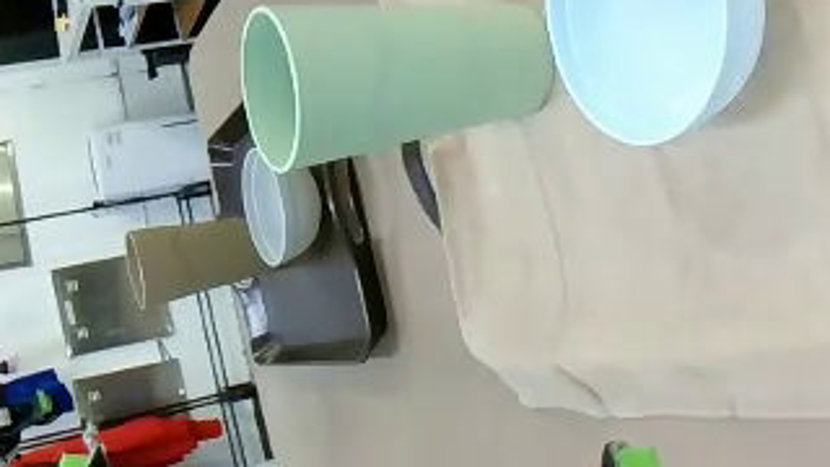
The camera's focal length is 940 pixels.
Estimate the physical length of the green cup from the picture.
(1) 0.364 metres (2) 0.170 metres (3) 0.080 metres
2
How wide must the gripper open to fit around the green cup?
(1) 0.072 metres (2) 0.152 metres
1
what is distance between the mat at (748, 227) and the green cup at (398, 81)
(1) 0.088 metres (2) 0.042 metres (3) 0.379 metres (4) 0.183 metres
4
